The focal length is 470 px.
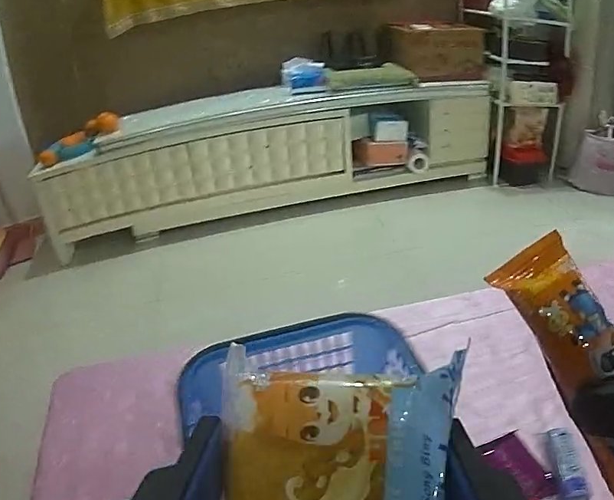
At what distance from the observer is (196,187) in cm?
156.5

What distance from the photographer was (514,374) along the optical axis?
17.96 inches

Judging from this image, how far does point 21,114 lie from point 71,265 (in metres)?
0.681

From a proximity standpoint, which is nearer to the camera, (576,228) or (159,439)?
(159,439)

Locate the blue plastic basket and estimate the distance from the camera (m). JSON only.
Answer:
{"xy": [312, 337], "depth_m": 0.367}

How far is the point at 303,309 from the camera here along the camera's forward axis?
1.249 metres

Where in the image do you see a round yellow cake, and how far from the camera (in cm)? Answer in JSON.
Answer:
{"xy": [320, 479], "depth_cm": 9.3}

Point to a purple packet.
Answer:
(519,468)

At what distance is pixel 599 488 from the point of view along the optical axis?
1.062 feet

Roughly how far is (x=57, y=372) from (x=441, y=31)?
1.650 metres

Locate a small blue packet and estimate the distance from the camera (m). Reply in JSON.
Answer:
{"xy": [569, 464], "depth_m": 0.336}

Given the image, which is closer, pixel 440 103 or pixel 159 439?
pixel 159 439

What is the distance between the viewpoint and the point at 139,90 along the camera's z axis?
166.6 cm

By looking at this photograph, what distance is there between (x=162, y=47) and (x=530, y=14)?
1.349m

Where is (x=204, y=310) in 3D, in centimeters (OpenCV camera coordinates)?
(-28.7, 16.3, 128.0)

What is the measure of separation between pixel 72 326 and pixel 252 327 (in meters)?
0.570

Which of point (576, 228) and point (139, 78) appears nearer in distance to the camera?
point (576, 228)

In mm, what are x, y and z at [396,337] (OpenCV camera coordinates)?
(68, 66, 348)

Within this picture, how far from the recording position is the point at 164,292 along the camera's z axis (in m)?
1.364

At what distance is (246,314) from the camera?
125.6cm

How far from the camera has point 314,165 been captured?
5.320 ft
